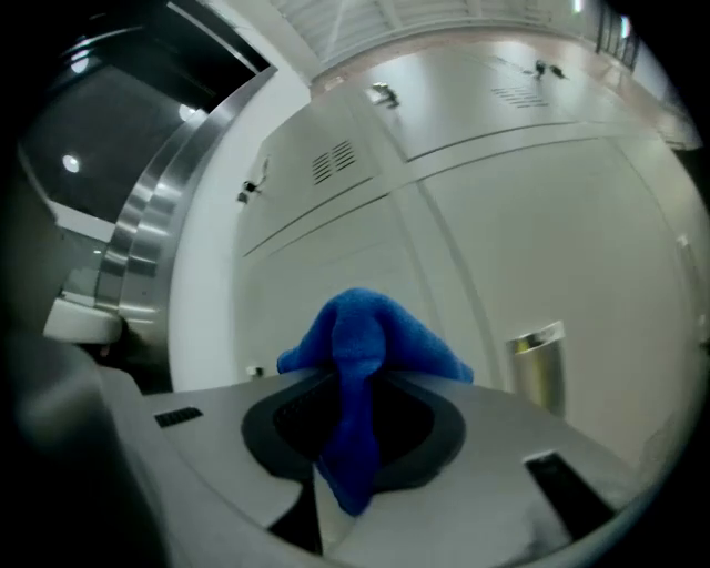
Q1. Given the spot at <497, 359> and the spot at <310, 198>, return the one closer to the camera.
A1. The spot at <497, 359>.

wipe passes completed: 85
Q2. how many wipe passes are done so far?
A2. 85 passes

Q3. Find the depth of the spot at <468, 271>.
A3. 105 mm.

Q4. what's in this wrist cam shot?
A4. A fisheye view of a gripper holding a blue cloth in front of pale cabinet doors with vents and latches, with some shiny metal off to the left.

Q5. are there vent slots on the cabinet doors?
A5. Yes, the upper doors have vent slots.

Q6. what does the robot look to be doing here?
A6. It looks like it's wiping down the cabinet doors with a cloth.

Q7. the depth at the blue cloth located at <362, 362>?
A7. 90 mm.

